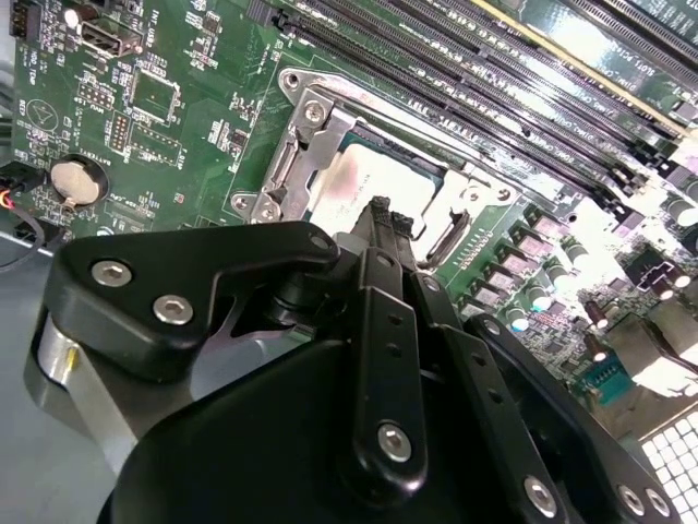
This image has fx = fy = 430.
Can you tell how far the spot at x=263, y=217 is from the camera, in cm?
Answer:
18.3 cm
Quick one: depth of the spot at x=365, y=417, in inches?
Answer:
2.5 in
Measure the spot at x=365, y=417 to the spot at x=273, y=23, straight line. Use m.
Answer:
0.121 m
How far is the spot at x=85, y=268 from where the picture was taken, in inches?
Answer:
2.8 in
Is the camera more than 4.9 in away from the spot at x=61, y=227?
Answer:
Yep
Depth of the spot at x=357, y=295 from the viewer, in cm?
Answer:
10.1 cm
